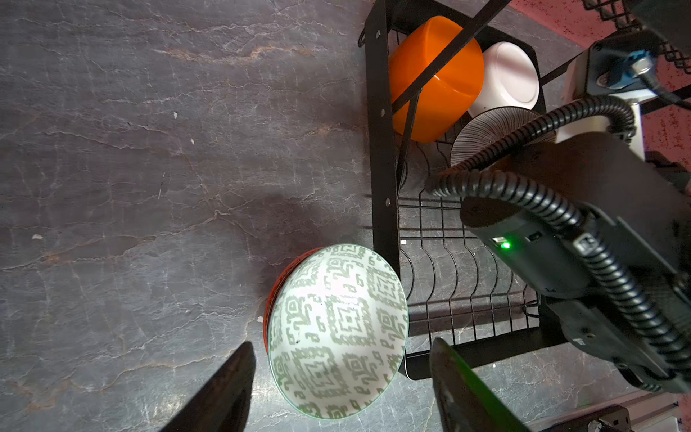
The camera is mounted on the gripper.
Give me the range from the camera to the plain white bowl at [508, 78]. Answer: 0.330 metres
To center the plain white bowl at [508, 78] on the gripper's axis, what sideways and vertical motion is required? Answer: right: 0.226 metres / up: 0.093 metres
